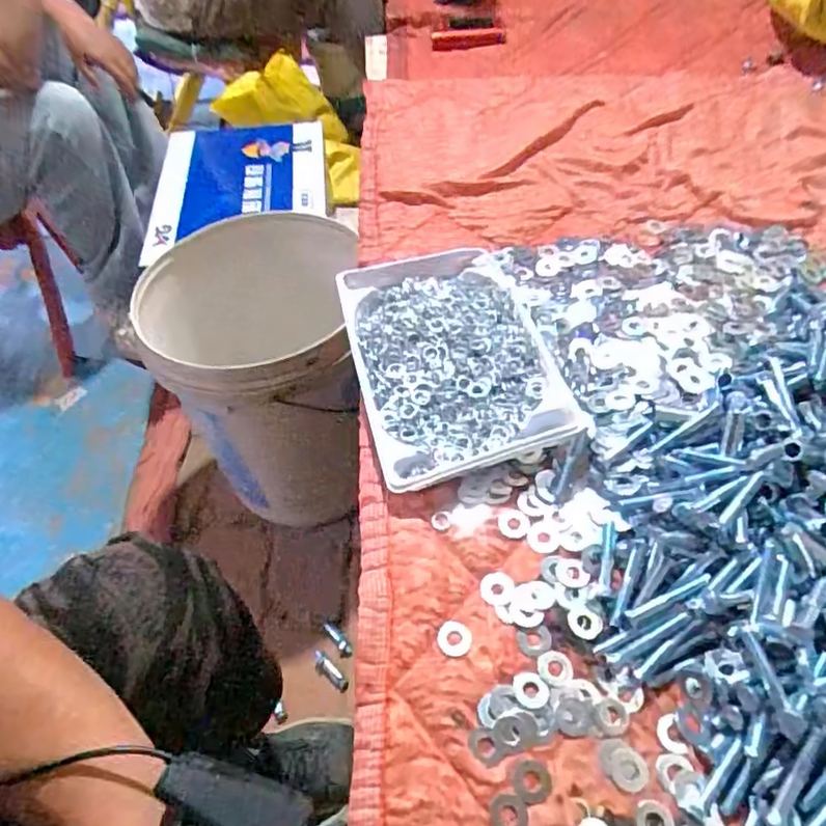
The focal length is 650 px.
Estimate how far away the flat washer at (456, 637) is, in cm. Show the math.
Edge pixels: (454, 620), (454, 658)
Physical size ≈ 2.4 cm
Size in the image = 658 - 620 = 38 px
Distance from the camera = focal length · physical size / size in the image = 650 · 2.4 / 38 = 41.1 cm
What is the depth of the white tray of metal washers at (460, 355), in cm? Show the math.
Edge pixels: (422, 256), (486, 468)
Physical size ≈ 18.9 cm
Size in the image = √((486 - 422)² + (468 - 256)²) = 221 px
Distance from the camera = focal length · physical size / size in the image = 650 · 18.9 / 221 = 55.6 cm
